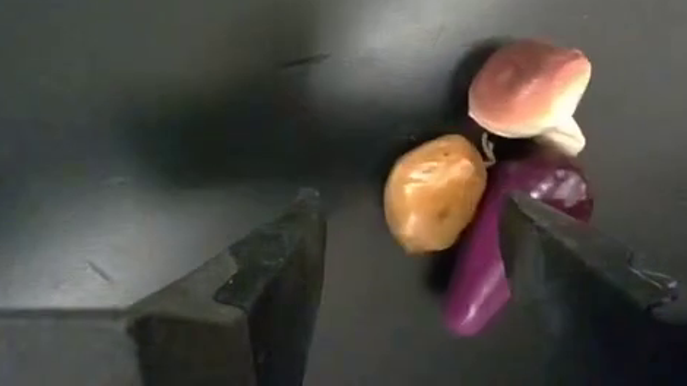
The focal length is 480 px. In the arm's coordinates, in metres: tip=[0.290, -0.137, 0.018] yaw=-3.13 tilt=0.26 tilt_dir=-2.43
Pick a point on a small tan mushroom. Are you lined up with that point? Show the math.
Small tan mushroom: pixel (436, 180)
Where the gripper would land: (406, 199)
Offset right in the image: about 0.007 m
Offset up in the image: about 0.004 m
Image right, in the arm's axes = (cos(yaw), sin(yaw)) = (cos(-3.13), sin(-3.13)) = (-1.000, -0.012)
Image up, in the arm's axes = (-sin(yaw), cos(yaw)) = (0.012, -1.000)
Move = offset right * image right + offset up * image up = 0.007 * (-1.000, -0.012) + 0.004 * (0.012, -1.000) = (-0.007, -0.004) m
Target = tip + move = (0.290, -0.137) + (-0.007, -0.004) = (0.283, -0.141) m
Length of the move = sqrt((-0.007)^2 + (-0.004)^2) = 0.008 m
Lined up (within 0.02 m)? 0.008 < 0.02, so yes
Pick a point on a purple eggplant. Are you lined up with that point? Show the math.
Purple eggplant: pixel (544, 174)
Where the gripper would land: (406, 199)
Offset right in the image: about 0.034 m
Offset up in the image: about 0.006 m
Image right, in the arm's axes = (cos(yaw), sin(yaw)) = (cos(-3.13), sin(-3.13)) = (-1.000, -0.012)
Image up, in the arm's axes = (-sin(yaw), cos(yaw)) = (0.012, -1.000)
Move = offset right * image right + offset up * image up = 0.034 * (-1.000, -0.012) + 0.006 * (0.012, -1.000) = (-0.034, -0.006) m
Target = tip + move = (0.290, -0.137) + (-0.034, -0.006) = (0.256, -0.143) m
Length of the move = sqrt((-0.034)^2 + (-0.006)^2) = 0.035 m
Lined up (within 0.02 m)? 0.035 >= 0.02, so no
